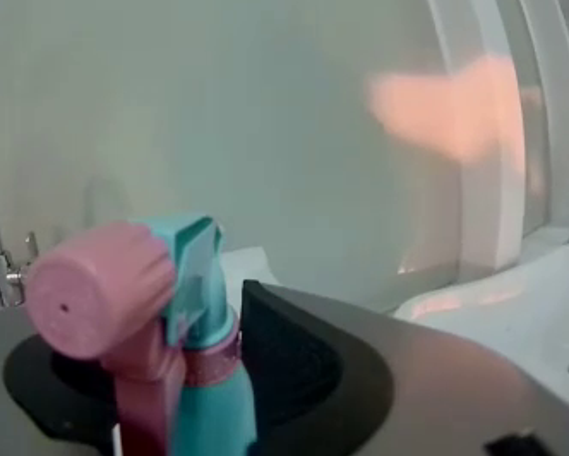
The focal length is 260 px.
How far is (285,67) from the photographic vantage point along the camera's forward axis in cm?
61.8

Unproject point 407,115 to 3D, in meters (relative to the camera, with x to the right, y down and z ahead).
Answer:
(0.420, -0.342, 0.805)

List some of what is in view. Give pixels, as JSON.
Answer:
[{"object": "spray bottle", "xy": [196, 408]}]

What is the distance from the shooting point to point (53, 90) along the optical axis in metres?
0.406

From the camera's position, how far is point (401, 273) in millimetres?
927

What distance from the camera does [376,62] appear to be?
0.723 m

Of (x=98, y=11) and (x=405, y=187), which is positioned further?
(x=405, y=187)

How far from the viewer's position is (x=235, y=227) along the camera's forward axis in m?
0.666

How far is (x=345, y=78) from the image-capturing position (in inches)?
27.24

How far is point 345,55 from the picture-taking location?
0.678 metres

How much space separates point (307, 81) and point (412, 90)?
40.5cm

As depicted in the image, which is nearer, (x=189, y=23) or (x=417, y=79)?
(x=189, y=23)

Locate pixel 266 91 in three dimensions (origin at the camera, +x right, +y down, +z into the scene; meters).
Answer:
(-0.033, -0.349, 0.613)

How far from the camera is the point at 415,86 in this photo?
801mm

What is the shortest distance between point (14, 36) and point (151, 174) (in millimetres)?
577

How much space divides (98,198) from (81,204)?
0.165 ft

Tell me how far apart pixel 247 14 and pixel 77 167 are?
2.023 ft
